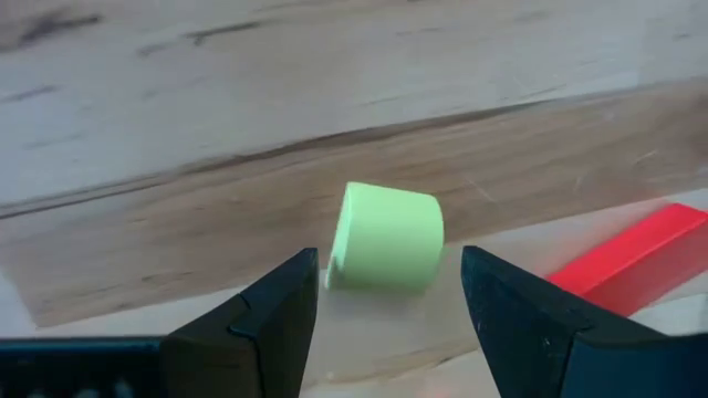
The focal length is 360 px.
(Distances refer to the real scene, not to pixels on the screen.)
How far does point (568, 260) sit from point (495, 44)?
0.091 meters

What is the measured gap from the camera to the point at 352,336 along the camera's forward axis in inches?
5.30

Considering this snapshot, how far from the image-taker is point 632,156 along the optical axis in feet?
0.443

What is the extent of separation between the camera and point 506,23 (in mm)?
109

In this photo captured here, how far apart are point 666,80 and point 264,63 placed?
0.139m

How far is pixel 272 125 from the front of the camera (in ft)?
0.340

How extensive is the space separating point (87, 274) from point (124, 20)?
7.3 centimetres

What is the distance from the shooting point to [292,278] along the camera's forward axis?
83 millimetres

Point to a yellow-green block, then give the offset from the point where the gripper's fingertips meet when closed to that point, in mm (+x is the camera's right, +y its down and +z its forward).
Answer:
(386, 239), offset (-3, -7, -4)

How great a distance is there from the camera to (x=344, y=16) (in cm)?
9.8

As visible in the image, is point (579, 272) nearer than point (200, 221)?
No

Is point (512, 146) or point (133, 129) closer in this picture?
point (133, 129)

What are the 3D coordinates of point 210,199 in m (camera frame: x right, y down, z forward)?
(-0.044, 0.000, 0.107)

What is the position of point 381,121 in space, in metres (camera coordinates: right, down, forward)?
(0.007, -0.024, 0.110)

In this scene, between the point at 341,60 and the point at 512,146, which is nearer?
the point at 341,60

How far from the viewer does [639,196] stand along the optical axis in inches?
5.61

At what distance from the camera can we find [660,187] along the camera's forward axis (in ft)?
0.471

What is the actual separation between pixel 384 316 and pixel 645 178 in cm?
11.6

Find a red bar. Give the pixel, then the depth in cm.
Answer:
(620, 260), 13.7 cm
